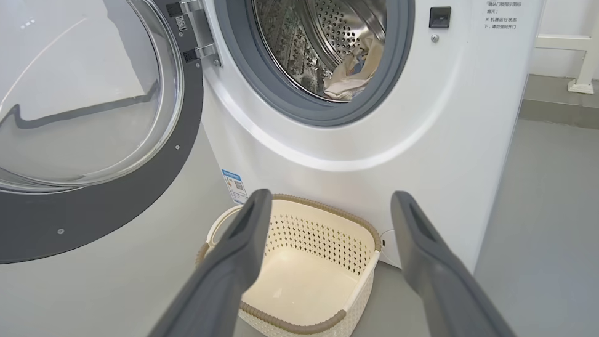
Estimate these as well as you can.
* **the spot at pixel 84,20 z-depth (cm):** 39.9
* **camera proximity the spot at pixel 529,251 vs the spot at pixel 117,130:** spot at pixel 117,130
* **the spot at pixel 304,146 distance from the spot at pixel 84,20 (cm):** 36.3
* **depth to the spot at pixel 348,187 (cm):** 51.0
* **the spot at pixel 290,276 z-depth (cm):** 61.8
